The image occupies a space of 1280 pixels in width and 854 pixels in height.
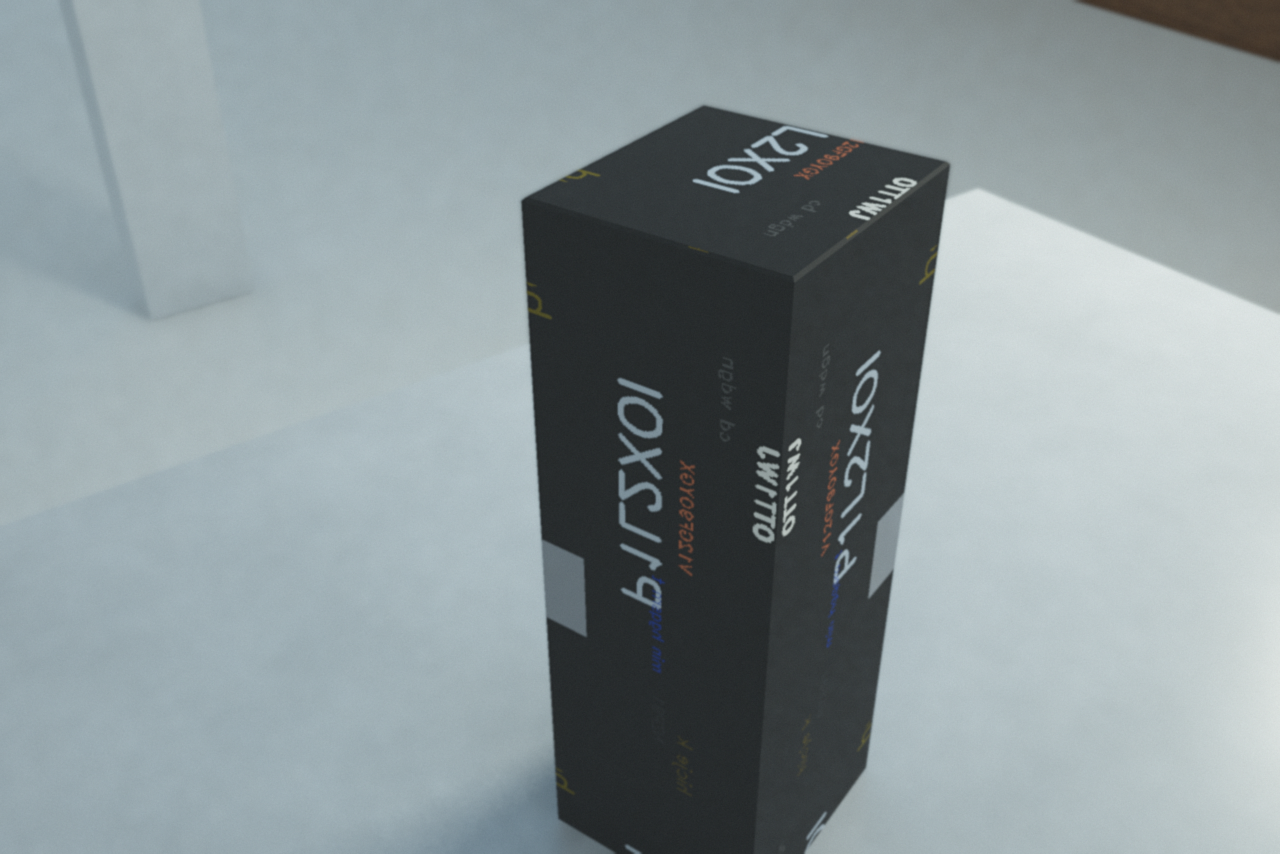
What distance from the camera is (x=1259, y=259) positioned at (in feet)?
7.513

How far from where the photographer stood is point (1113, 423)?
574 millimetres

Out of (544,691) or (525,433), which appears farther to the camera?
(525,433)

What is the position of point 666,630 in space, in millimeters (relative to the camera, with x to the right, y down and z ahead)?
(7, 51, 316)

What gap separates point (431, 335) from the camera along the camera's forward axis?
207.0cm

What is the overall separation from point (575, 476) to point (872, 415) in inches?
2.89

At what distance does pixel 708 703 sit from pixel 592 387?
0.089 m

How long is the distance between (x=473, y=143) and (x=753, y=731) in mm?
2594

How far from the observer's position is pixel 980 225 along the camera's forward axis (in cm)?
75.1

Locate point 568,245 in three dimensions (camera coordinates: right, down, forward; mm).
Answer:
(-16, -39, 274)

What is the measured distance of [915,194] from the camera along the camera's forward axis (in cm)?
28.1

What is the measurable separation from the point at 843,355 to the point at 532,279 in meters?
0.072

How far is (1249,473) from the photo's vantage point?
21.31 inches

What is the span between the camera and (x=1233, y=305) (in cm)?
66.7

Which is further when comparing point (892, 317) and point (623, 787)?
point (623, 787)

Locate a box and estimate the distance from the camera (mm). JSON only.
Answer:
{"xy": [723, 469], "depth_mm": 278}

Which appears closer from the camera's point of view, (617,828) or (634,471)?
(634,471)

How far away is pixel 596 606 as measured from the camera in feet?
1.077
